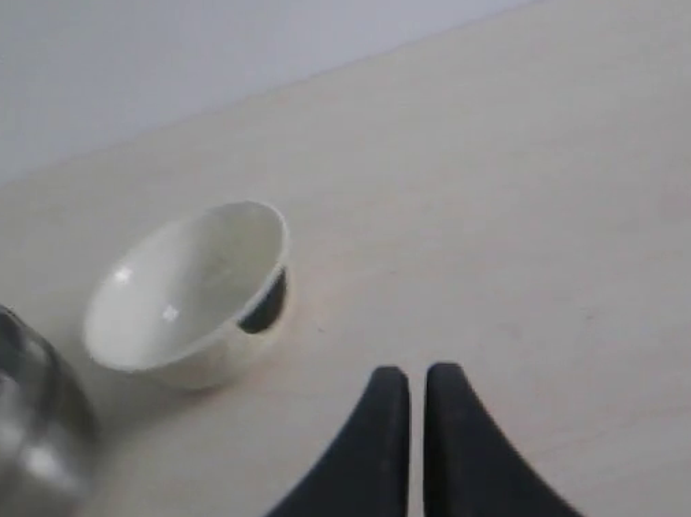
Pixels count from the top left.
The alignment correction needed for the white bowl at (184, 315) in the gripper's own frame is 14.4 cm to the left and 12.5 cm down.
